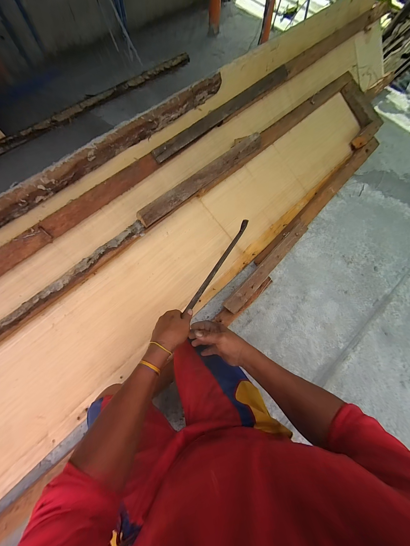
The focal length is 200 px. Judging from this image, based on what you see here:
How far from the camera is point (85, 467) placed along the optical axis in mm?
243

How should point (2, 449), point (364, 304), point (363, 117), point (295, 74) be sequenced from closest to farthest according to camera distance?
point (2, 449) < point (364, 304) < point (295, 74) < point (363, 117)

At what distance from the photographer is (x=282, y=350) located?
0.77 meters

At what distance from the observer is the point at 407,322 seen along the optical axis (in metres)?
0.82

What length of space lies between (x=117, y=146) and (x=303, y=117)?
3.185 feet

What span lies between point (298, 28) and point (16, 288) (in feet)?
5.70

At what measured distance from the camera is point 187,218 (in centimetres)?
82.2

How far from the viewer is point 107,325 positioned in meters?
0.71

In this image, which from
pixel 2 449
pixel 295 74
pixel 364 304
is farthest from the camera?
pixel 295 74

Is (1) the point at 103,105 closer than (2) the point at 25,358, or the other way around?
(2) the point at 25,358

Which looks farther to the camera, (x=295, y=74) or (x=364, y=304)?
(x=295, y=74)

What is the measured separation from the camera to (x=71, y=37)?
1436mm

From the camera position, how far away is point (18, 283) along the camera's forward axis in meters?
0.64

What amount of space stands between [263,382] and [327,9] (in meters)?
1.91

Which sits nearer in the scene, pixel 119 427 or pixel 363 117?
pixel 119 427

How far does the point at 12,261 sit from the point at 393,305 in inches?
56.47

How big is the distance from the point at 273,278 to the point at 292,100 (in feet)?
3.35

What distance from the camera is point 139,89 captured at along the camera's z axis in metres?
1.43

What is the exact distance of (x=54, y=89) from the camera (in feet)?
4.97

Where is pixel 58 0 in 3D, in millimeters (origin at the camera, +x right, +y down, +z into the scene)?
(-959, -1783, 1285)

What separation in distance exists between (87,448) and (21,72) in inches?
89.26

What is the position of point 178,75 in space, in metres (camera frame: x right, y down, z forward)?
(-0.208, -1.577, 1.567)

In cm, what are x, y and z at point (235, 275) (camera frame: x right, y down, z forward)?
(13.3, 1.2, 86.8)
